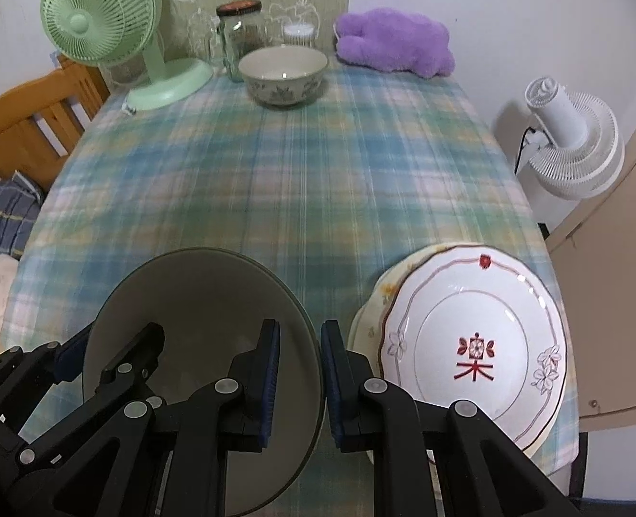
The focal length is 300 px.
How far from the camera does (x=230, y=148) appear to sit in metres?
0.341

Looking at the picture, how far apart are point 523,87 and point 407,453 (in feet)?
2.749

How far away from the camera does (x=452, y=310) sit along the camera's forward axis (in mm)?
222

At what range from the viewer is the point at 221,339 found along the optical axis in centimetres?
13.4

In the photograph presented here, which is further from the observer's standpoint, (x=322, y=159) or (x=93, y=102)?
(x=93, y=102)

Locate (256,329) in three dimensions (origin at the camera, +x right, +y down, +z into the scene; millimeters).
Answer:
(-27, 31, 126)

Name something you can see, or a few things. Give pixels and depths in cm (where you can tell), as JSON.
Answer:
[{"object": "patterned bowl", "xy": [284, 75]}, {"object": "purple plush toy", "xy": [396, 41], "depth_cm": 39.7}]

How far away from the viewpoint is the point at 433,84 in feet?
1.446

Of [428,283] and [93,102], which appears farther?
[93,102]

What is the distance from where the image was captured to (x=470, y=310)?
223 millimetres

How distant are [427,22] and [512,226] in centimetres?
39.7

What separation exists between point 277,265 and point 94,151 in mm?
378

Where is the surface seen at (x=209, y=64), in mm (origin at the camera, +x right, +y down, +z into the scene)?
(-209, -386, 465)

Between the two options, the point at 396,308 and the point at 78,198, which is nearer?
the point at 396,308

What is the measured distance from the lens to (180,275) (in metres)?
0.130

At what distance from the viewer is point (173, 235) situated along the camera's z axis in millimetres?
280

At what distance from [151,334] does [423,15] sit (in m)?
0.630

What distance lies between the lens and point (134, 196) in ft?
1.003
